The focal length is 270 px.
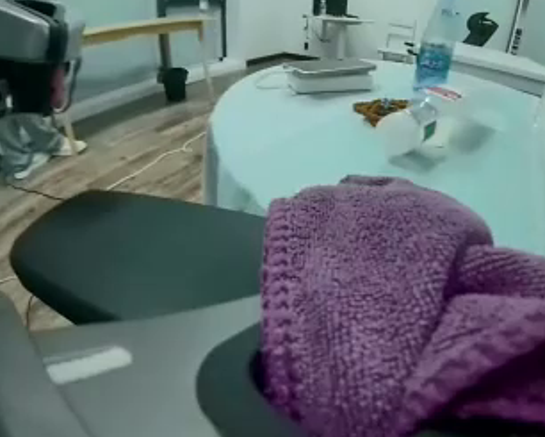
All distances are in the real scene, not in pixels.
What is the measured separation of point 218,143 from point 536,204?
33.9cm

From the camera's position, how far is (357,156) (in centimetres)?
26.5

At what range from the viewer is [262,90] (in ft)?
1.430

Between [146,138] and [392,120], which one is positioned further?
[146,138]

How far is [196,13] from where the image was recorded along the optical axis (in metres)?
2.894

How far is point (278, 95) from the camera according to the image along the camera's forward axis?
1.365 ft

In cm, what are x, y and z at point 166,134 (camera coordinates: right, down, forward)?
(-83.1, -59.0, 207.0)

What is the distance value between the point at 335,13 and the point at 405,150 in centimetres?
309.5

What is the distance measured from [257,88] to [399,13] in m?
3.396

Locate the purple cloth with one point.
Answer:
(439,305)

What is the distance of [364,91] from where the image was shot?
0.421 m

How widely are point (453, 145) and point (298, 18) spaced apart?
421.3cm

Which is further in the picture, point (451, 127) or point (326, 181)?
point (451, 127)

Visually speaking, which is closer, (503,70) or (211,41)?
(503,70)

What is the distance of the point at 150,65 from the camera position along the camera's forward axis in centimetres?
281.7

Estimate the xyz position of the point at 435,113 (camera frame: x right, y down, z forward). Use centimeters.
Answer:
(16.9, -10.9, 23.2)

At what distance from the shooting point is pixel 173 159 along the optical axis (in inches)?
69.82

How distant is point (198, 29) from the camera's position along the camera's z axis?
6.916ft
